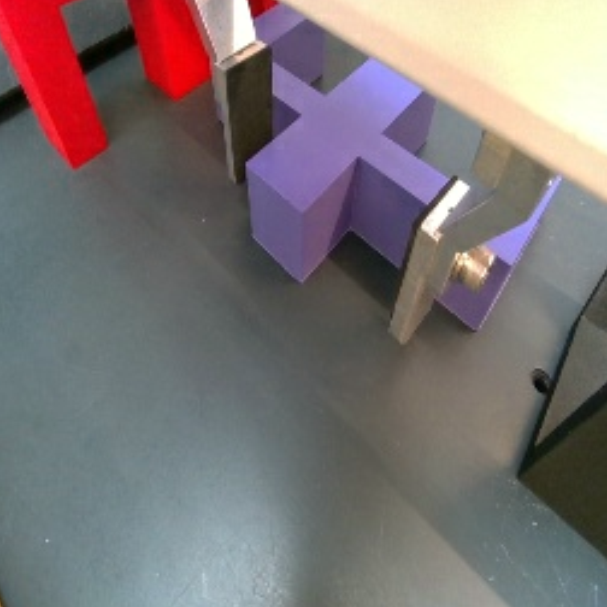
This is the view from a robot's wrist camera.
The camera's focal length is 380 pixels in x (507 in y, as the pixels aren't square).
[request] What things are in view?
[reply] There is a purple cross-shaped block, red block-like shapes, two metal gripper fingers, a pale panel, a black angular object and a dark grey surface.
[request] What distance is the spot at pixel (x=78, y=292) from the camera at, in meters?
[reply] 0.154
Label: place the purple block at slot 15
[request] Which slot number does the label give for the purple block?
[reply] The label gives slot 15 for the purple block.
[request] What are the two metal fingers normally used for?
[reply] Gripping and holding objects
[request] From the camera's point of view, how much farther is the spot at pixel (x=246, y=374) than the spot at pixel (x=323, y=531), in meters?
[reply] 0.023
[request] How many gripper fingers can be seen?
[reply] Two
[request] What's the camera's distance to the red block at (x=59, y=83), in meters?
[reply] 0.166
